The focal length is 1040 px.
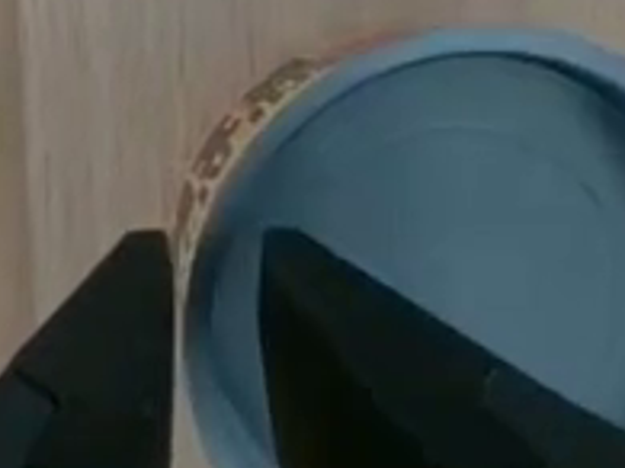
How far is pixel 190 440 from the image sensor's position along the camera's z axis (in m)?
0.148

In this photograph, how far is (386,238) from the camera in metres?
0.118

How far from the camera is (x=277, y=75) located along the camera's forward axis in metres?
0.131

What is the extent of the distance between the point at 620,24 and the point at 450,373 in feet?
0.287

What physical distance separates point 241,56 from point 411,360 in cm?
7.0

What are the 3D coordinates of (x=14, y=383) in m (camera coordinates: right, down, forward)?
(-0.020, 0.010, 0.070)

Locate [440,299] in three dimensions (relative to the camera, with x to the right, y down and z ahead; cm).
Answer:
(1.3, 0.7, 12.1)

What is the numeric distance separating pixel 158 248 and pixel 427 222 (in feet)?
0.108

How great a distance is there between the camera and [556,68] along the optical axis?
0.118 meters

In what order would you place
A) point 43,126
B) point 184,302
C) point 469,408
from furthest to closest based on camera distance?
1. point 43,126
2. point 184,302
3. point 469,408

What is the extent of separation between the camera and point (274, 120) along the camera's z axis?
0.109m

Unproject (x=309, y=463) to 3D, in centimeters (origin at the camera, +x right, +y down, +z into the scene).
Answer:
(-0.1, 1.8, 8.8)

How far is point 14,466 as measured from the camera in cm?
6.0

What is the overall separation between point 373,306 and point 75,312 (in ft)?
0.082

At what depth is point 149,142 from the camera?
0.456ft

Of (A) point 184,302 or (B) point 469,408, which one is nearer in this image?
(B) point 469,408

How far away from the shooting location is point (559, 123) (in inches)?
4.75

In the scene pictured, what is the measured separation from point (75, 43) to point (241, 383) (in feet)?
0.173

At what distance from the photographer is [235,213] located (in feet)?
0.363

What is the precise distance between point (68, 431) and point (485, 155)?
0.221 ft

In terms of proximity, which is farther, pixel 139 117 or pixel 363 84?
pixel 139 117

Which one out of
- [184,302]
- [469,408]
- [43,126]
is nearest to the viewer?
[469,408]

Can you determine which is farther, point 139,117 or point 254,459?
point 139,117
